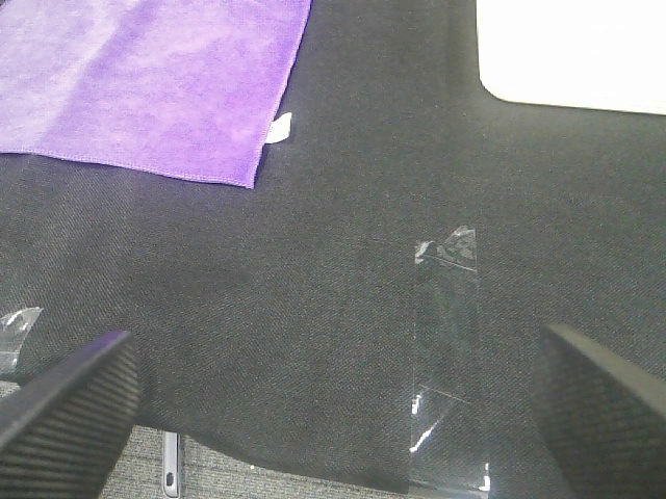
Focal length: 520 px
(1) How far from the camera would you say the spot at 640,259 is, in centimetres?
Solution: 40.0 cm
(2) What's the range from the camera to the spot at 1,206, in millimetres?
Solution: 421 mm
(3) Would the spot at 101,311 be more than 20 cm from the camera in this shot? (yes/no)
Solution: Yes
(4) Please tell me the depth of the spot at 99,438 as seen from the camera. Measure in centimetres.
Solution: 10.2 cm
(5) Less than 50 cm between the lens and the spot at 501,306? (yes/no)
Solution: Yes
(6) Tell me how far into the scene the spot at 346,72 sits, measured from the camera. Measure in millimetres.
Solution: 515 mm
